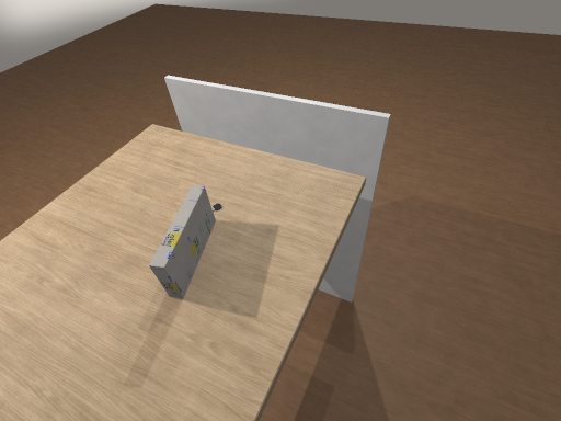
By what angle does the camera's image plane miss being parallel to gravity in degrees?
Approx. 47°
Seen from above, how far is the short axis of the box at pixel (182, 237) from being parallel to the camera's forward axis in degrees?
Approx. 80°
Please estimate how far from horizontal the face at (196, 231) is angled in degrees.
Approx. 90°
